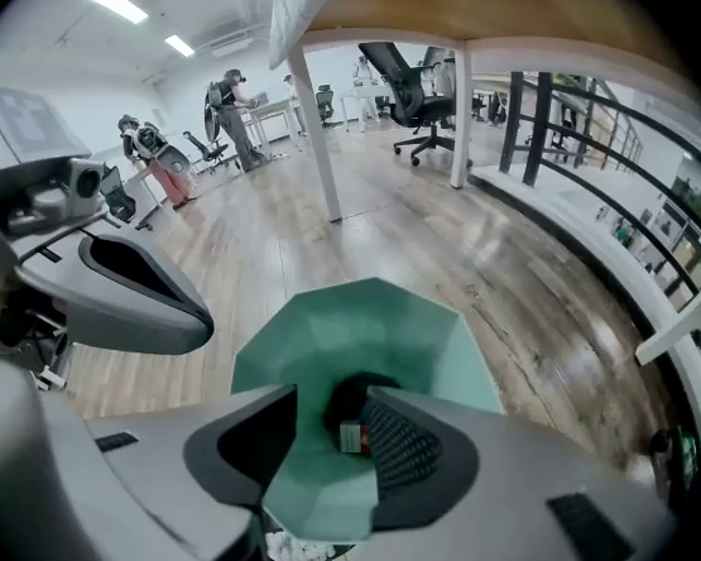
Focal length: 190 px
(1) What's the camera's distance to the surface at (296, 339) in inches? No need to be exact. Digits only.
Solution: 9
(2) the depth at the surface at (258, 159) in inches? No need to be exact. Digits only.
Solution: 89
(3) In this picture, how far from the camera is the surface at (404, 233) in inches? No need to be exact. Digits only.
Solution: 27
(4) Looking at this photo, what's the depth of the surface at (260, 205) in inches? No need to be exact. Digits only.
Solution: 45
(5) Judge whether the surface at (363, 274) lies more than 40 inches away from the camera. Return a boolean.
Solution: False
(6) How much is the distance from the surface at (404, 233) to the surface at (258, 159) in inches? No need to be exact. Digits only.
Solution: 104
